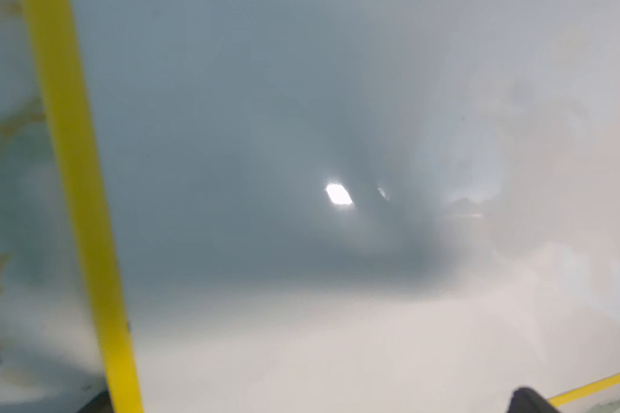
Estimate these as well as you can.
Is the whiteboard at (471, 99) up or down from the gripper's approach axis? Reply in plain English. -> In the gripper's own frame, the vertical direction toward the whiteboard at (471, 99) is up.
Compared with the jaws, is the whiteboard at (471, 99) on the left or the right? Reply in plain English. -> Relative to the gripper, the whiteboard at (471, 99) is on the right.
